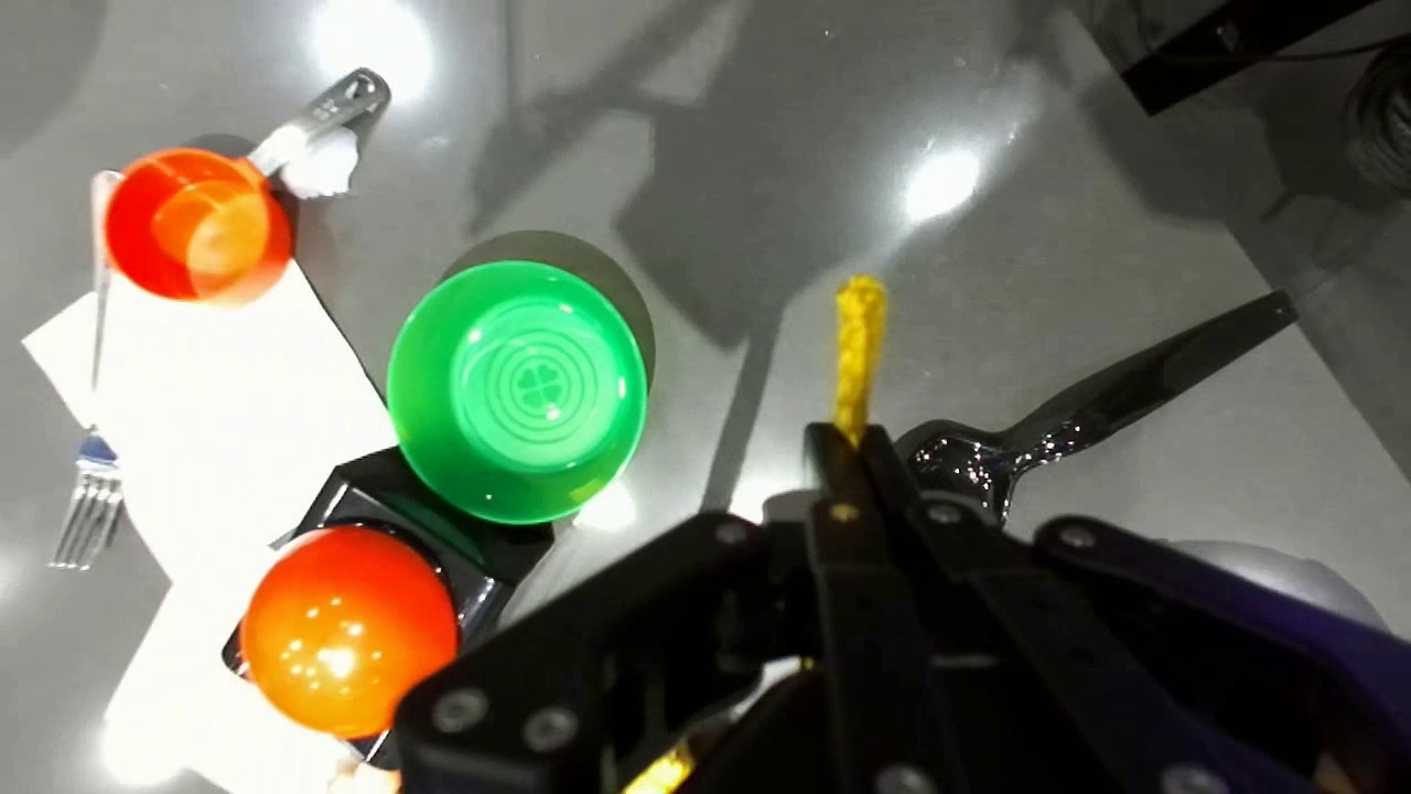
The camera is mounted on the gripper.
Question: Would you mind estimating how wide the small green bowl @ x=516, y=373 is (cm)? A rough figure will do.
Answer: 12 cm, roughly.

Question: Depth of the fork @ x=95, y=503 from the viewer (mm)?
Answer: Depth: 434 mm.

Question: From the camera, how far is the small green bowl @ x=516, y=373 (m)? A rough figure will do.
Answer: Close to 0.39 m.

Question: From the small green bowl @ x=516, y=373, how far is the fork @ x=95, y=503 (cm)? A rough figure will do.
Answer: About 25 cm, straight-line.

